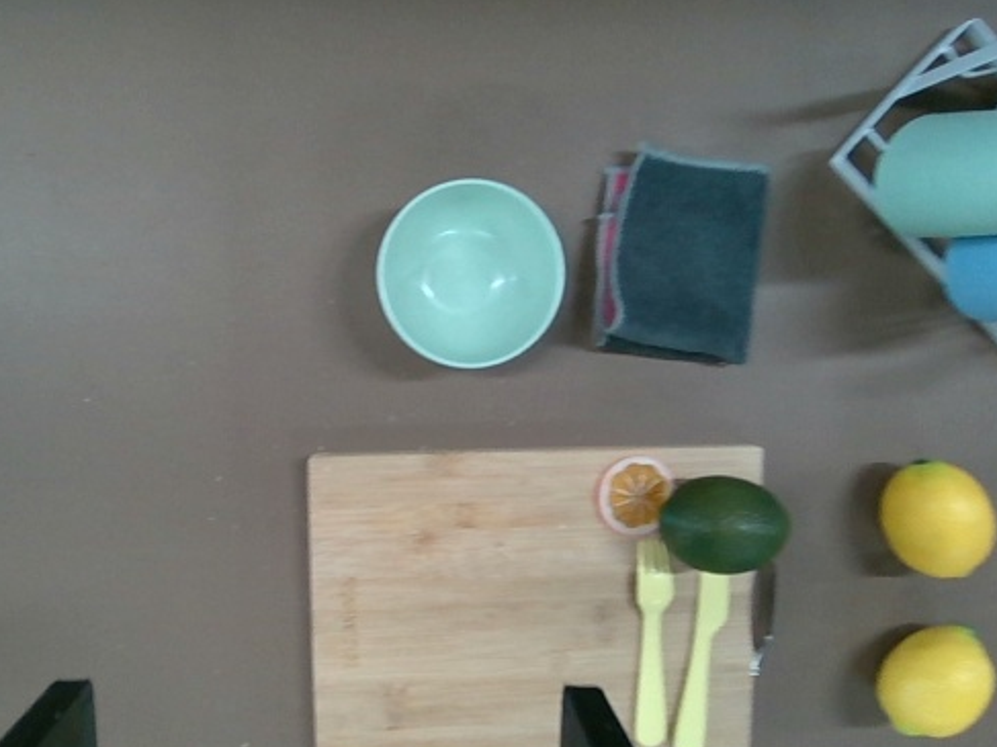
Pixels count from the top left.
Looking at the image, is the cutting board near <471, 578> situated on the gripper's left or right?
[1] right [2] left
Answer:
1
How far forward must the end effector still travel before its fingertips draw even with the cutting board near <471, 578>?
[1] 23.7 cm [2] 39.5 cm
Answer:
2
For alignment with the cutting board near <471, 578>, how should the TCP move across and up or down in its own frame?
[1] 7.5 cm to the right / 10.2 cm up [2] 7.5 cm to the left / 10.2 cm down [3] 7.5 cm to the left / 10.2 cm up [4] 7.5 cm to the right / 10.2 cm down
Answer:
4
